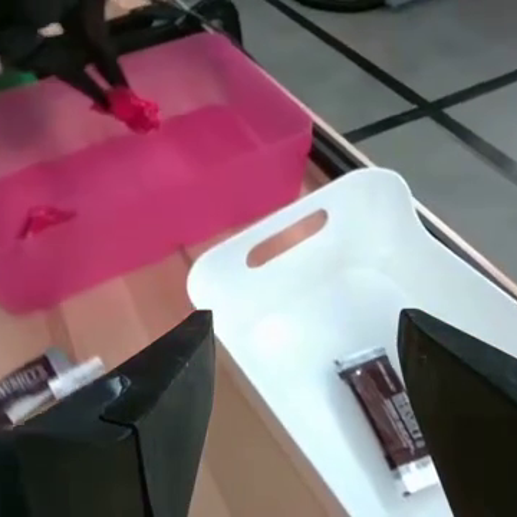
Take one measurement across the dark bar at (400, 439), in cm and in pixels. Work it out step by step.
Actual size ~ 7.5 cm
Edge pixels: (357, 354), (424, 487)
Size in the image = sqrt((424 - 357)**2 + (487 - 354)**2) = 149 px
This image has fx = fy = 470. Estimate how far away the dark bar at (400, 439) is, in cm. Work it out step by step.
Distance from the camera = focal length * actual size / size in the image = 470 * 7.5 / 149 = 23.7 cm
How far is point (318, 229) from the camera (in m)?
0.296
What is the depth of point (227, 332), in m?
0.274
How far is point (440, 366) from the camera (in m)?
0.086
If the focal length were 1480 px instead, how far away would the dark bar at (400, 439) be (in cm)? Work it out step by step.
Distance from the camera = focal length * actual size / size in the image = 1480 * 7.5 / 149 = 74.5 cm
